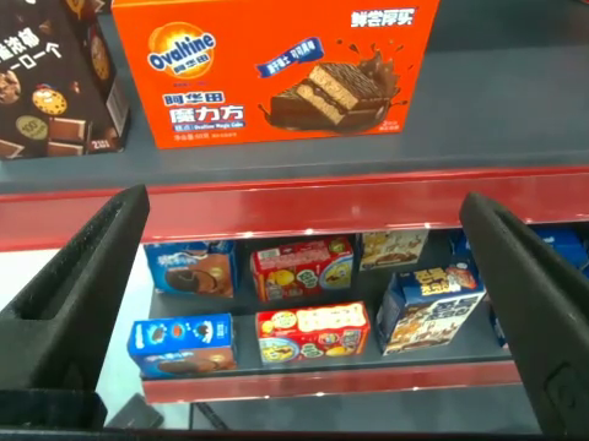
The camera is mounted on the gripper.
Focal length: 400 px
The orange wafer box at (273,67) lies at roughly 23 centimeters from the camera.
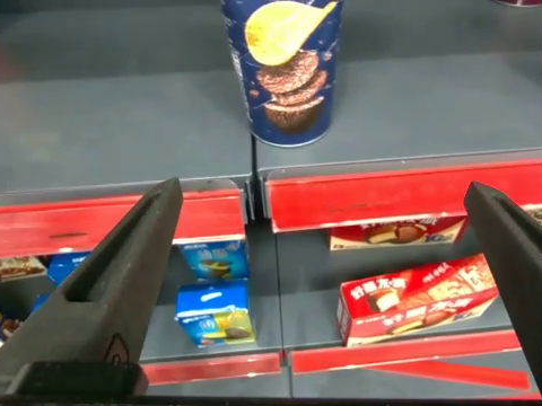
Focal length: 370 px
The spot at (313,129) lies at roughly 27 centimeters from the camera.
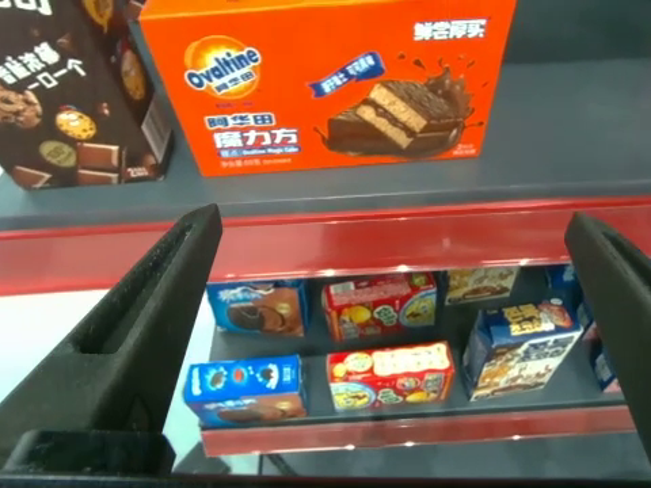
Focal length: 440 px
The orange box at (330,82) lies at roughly 22 centimeters from the camera.
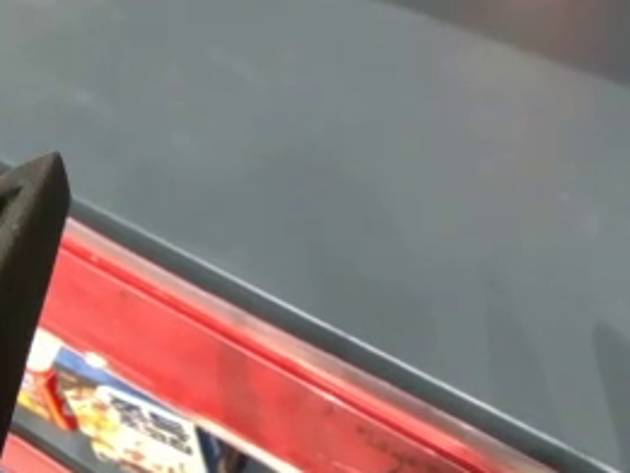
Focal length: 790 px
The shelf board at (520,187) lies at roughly 26 centimeters from the camera.
